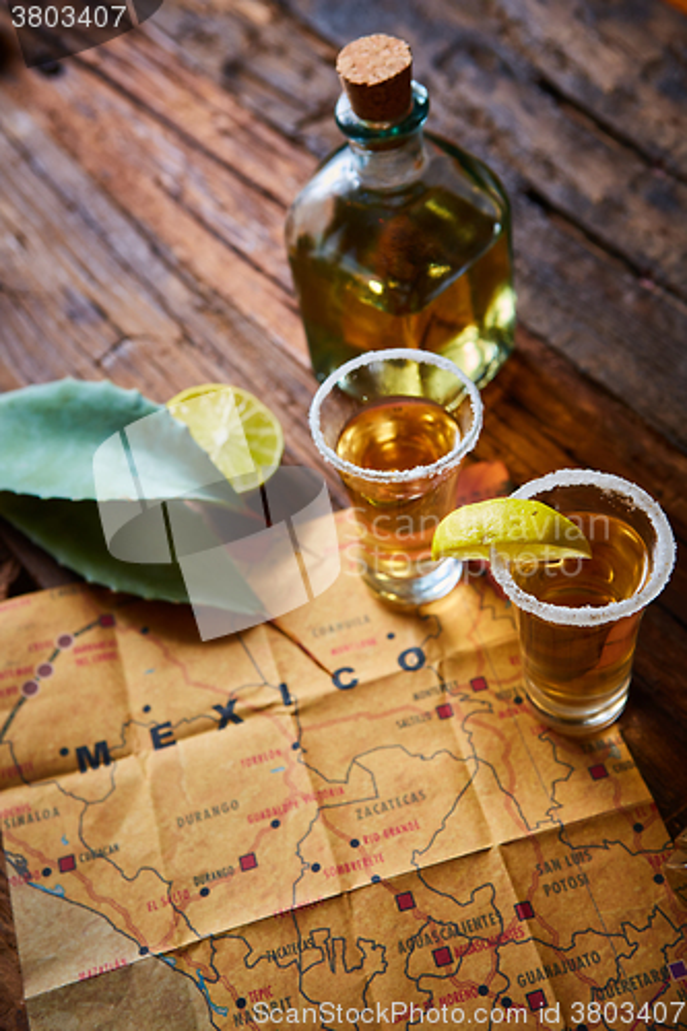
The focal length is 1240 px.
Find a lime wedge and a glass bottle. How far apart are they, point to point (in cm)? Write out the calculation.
Lime wedge: at (508, 533), depth ≈ 37.7 cm
Glass bottle: at (399, 231), depth ≈ 44.4 cm
Gap across the image ≈ 11.1 cm
Depth gap = 44.4 - 37.7 = 6.7 cm
Distance = sqrt(gap across the image^2 + depth gap^2) = sqrt(11.1^2 + 6.7^2) = 13.0 cm
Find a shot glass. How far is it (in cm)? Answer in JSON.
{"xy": [589, 599], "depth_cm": 41.2}
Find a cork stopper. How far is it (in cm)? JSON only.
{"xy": [378, 77], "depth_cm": 40.7}
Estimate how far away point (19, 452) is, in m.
0.476
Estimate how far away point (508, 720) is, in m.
0.432
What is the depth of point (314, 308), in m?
0.472
